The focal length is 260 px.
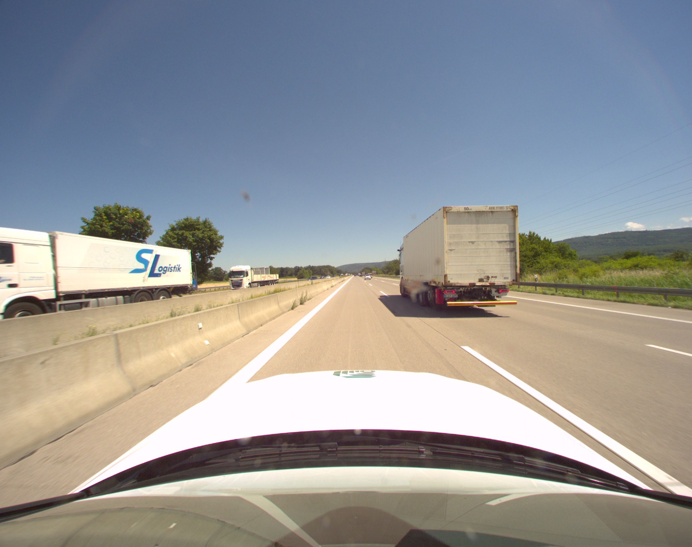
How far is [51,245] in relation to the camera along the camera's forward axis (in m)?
9.65

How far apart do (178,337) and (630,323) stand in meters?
11.4

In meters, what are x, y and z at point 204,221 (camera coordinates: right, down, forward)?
(-23.30, -7.96, 41.13)

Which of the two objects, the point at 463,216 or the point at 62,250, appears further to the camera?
the point at 62,250

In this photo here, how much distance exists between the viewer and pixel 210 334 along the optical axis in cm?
544

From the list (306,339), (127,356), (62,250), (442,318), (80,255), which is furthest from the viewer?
(80,255)

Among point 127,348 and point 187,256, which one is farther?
point 187,256

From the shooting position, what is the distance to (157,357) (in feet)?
13.0

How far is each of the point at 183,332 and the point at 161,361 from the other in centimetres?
74

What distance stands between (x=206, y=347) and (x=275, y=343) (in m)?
1.35

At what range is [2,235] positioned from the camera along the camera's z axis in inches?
365

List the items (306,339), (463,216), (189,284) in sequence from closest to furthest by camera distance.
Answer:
(306,339), (463,216), (189,284)

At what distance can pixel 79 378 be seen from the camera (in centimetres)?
291

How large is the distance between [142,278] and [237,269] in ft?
84.1

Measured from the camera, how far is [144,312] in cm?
651

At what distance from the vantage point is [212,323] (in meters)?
5.64

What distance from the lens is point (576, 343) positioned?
17.8ft

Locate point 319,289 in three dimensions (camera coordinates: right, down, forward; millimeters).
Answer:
(-2656, 1484, 21644)

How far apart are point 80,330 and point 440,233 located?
9601 mm

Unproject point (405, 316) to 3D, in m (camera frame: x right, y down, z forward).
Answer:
(1.93, 1.54, 9.16)

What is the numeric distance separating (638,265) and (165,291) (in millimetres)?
47511

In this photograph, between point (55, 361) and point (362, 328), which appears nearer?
point (55, 361)

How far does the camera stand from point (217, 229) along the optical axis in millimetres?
41846
